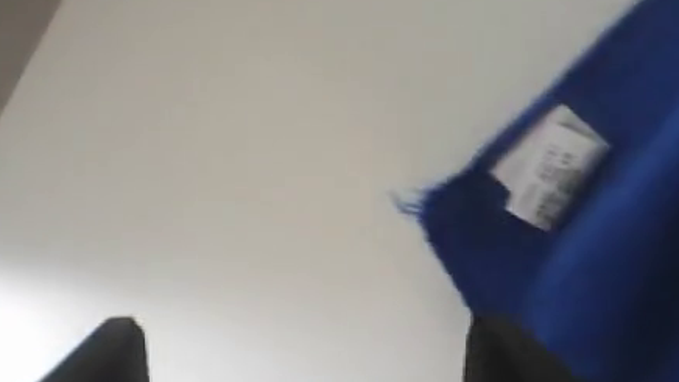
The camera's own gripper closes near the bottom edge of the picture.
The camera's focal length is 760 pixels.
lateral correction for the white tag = Right.
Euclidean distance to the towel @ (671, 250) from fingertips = 3.8 inches.
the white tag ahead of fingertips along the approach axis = 3.1 inches.
